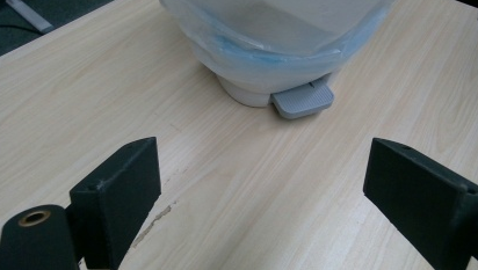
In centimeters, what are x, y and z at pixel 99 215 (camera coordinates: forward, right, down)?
(6.4, -3.6, 2.1)

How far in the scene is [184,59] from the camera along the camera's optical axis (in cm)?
35.5

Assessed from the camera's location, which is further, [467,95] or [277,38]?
[467,95]

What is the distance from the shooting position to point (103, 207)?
64 mm

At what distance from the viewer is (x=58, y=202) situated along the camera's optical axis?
243 mm

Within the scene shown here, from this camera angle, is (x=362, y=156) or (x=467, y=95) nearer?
(x=362, y=156)

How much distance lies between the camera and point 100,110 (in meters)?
0.303

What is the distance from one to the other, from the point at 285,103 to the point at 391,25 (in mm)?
286

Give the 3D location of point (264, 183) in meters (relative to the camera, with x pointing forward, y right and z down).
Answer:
(0.261, 0.026, 0.050)

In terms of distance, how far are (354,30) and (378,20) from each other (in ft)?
0.091

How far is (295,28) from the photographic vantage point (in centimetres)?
19.6

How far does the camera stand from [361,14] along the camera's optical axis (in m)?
0.184

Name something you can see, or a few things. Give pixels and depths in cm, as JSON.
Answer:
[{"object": "pedal", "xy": [301, 101], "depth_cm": 28.5}]

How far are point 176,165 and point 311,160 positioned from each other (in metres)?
0.146

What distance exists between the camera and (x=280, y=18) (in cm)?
19.2

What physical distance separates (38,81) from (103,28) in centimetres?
12.5

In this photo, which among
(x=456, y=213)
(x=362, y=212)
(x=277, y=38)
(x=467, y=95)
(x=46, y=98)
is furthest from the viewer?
(x=467, y=95)

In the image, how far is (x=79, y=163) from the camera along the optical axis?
0.266 meters
